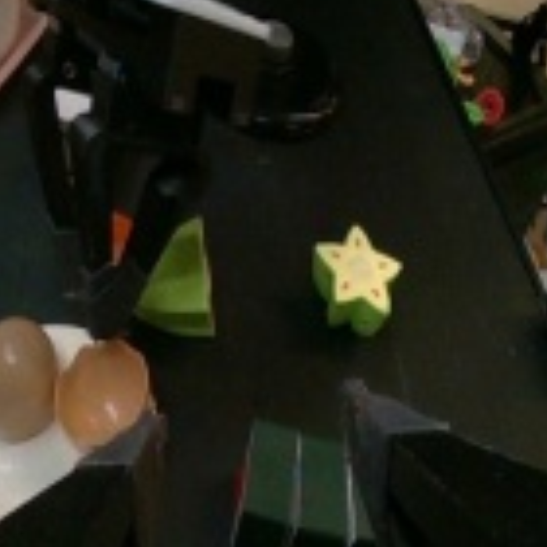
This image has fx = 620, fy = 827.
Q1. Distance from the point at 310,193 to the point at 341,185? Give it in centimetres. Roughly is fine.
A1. ~2cm

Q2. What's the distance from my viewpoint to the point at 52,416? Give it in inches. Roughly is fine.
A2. Estimated at 10in.

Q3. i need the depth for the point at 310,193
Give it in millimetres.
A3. Maybe 385mm.

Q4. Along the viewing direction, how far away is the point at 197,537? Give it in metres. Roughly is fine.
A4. Looks like 0.25m.

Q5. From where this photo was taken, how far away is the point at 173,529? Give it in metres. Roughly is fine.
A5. Maybe 0.25m.

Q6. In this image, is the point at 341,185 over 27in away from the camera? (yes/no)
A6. No.

